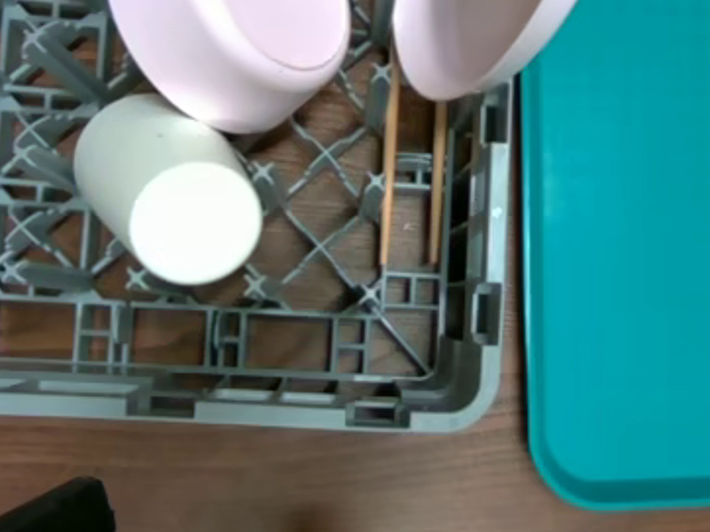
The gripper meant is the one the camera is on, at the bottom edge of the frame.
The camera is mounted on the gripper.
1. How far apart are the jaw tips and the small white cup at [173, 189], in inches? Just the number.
8
